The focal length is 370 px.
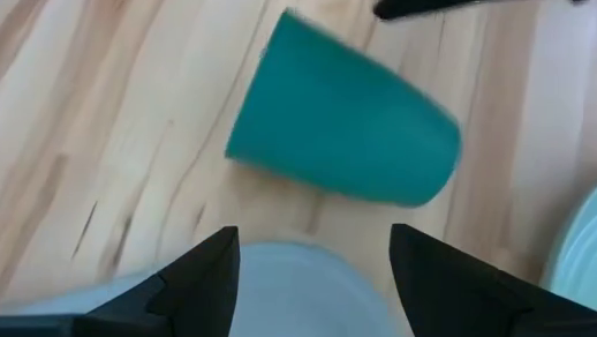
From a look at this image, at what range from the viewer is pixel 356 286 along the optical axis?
0.624 ft

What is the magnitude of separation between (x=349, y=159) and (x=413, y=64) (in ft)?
0.39

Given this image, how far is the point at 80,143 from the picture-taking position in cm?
20.5

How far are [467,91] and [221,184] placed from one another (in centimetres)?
17.1

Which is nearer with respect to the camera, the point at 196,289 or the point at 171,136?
the point at 196,289

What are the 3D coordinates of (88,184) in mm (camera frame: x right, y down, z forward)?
(-117, 9, 201)

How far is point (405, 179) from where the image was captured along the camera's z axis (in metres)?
0.17

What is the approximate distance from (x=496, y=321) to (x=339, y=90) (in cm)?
11.2

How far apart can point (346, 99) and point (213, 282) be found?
10.4 centimetres

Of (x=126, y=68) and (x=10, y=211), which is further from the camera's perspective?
(x=126, y=68)

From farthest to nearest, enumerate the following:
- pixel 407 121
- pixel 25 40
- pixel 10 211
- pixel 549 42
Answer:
pixel 549 42 > pixel 25 40 > pixel 10 211 > pixel 407 121

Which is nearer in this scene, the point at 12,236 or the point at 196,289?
the point at 196,289

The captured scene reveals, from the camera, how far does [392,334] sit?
18.7 cm

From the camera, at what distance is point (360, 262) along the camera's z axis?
0.22 meters

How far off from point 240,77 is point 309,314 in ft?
0.47

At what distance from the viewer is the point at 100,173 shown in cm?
20.3

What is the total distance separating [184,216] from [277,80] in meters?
0.10

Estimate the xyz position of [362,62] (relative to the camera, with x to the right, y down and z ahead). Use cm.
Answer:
(2.8, -4.7, 16.9)

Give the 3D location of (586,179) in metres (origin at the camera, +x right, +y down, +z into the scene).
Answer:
(0.188, 0.007, 0.252)

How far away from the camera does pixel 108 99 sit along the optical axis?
0.21m

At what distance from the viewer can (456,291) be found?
0.07 m

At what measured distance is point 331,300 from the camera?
0.20 meters

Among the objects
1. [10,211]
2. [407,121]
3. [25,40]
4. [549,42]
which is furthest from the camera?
[549,42]
